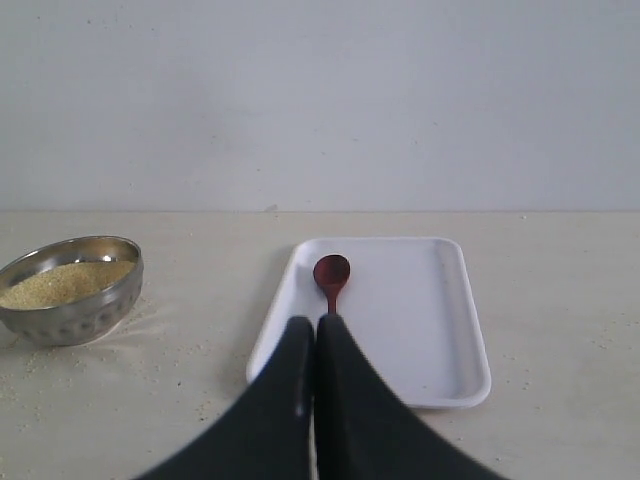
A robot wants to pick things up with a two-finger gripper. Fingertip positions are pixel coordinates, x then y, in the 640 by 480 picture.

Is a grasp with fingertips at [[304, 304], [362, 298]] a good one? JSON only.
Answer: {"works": false, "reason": "slips"}

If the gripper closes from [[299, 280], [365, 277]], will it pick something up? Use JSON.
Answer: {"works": true}

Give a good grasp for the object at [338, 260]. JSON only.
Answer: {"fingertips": [[305, 283], [360, 279]]}

